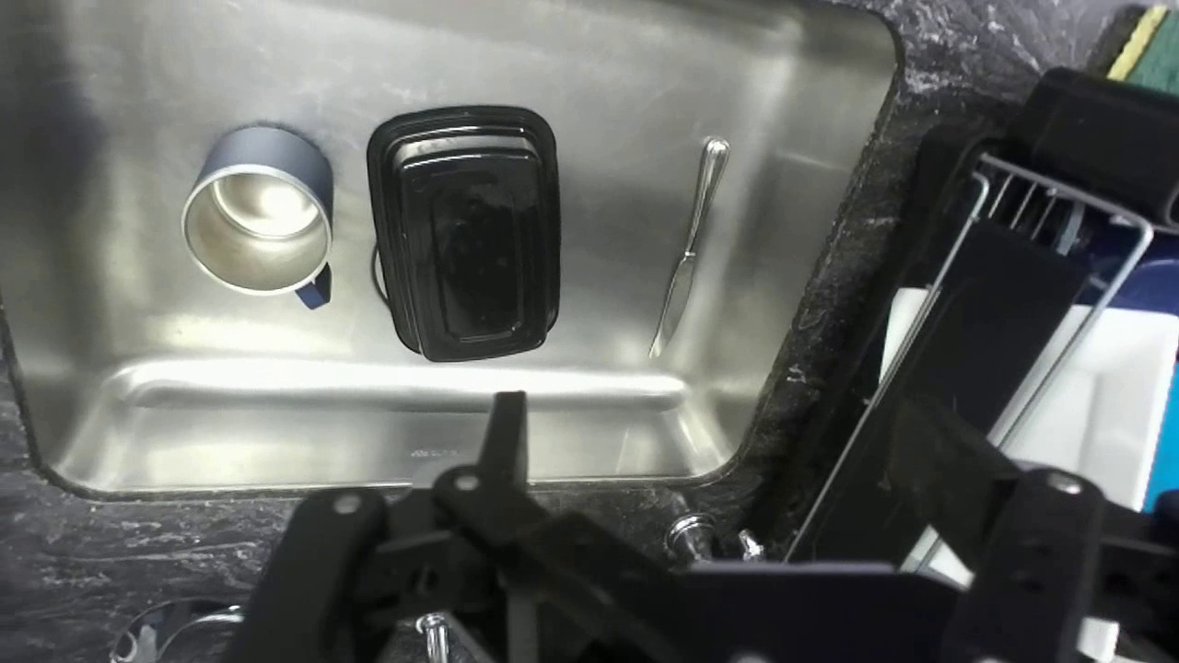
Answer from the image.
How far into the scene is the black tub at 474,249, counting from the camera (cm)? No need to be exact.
It's roughly 53cm from the lens.
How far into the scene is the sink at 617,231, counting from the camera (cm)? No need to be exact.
It's roughly 60cm from the lens.
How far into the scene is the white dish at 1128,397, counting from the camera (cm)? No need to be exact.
It's roughly 35cm from the lens.
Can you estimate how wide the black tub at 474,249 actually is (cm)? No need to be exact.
Around 15cm across.
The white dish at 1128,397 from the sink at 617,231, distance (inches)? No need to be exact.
It comes to 15in.
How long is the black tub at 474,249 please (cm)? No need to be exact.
around 21cm
